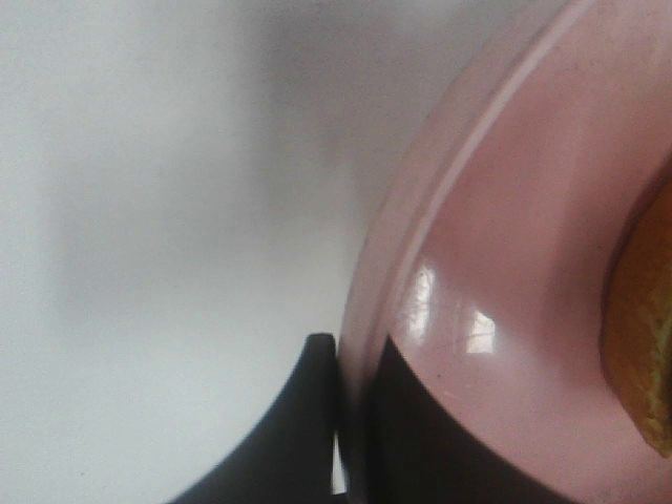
Q: Depth-wise, which is further back, the surface at <298, 275> or the surface at <625, 114>?
A: the surface at <298, 275>
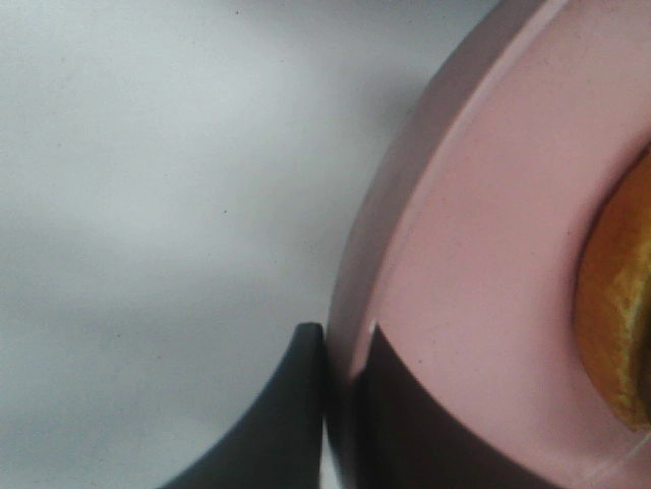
Q: Depth-wise, which is further back, the surface at <234, 240> or the surface at <552, 129>?
A: the surface at <234, 240>
